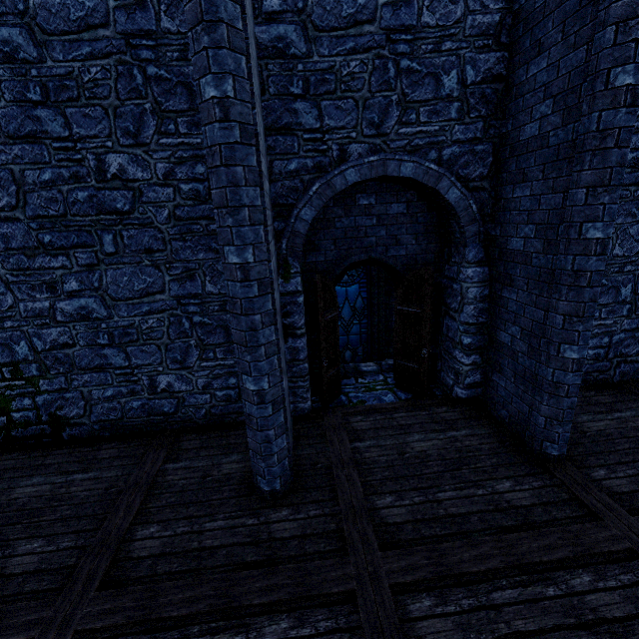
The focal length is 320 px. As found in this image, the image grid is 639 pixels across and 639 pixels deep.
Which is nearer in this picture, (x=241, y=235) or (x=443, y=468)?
(x=241, y=235)

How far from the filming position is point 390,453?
4.98m

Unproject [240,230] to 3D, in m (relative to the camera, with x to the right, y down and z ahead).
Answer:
(-0.81, -0.91, 3.25)

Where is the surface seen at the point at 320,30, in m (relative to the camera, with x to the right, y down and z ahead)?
(0.02, -3.91, 4.32)

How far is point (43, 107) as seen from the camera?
4.30m

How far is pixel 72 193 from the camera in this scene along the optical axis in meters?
4.63

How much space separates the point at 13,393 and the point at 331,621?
604cm

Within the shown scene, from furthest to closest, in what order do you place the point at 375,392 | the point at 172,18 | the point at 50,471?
the point at 375,392, the point at 50,471, the point at 172,18

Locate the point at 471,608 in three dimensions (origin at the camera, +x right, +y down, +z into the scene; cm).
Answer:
(143, 271, 299)

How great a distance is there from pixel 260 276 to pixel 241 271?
0.21 meters

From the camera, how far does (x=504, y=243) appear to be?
16.5 feet

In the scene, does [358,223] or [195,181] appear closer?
[195,181]

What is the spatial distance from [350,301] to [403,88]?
4.91m

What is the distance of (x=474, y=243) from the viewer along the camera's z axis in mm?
5344

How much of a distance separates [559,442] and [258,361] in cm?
434

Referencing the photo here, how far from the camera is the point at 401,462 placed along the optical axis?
15.7 ft

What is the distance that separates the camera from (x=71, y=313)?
5.11m

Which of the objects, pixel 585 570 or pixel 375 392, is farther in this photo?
pixel 375 392

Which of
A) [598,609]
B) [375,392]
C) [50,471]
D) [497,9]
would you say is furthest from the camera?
[375,392]

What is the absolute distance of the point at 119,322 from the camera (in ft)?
17.2

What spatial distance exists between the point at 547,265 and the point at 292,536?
471 centimetres

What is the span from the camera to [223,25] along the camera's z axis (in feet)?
9.04

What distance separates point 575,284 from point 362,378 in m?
4.44
